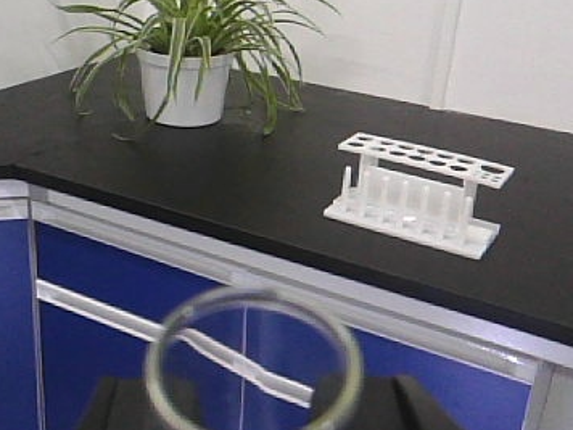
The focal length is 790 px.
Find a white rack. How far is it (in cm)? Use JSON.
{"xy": [406, 206], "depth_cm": 107.5}
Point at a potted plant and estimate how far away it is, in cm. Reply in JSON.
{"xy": [195, 18], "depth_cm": 128.1}
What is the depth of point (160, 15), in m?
1.313
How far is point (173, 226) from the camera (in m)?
1.094
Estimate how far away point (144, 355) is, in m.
1.208
